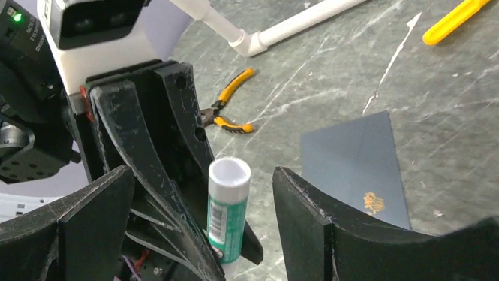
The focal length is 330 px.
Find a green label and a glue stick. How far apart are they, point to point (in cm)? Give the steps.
Green label: at (226, 214), depth ≈ 15.2 cm
Glue stick: at (229, 170), depth ≈ 14.3 cm
Offset in the image plane ≈ 2.1 cm
Depth offset = 15.2 - 14.3 = 0.9 cm
Straight-line distance = sqrt(offset in the image plane^2 + depth offset^2) = sqrt(2.1^2 + 0.9^2) = 2.3 cm
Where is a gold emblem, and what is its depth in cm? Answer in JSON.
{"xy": [374, 203], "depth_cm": 34.2}
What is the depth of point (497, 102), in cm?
30.2
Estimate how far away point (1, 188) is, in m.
0.664
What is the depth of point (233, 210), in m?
0.150
